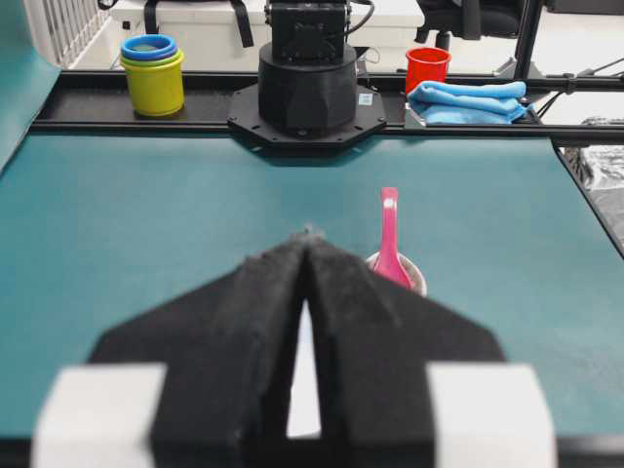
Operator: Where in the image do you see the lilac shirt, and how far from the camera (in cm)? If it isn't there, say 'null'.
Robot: null
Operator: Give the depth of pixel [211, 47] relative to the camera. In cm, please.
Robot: It's roughly 134.6 cm from the lens.
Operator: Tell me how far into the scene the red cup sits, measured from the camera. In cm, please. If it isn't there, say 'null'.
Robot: The depth is 87.8 cm.
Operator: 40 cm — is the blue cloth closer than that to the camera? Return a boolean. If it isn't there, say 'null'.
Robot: false
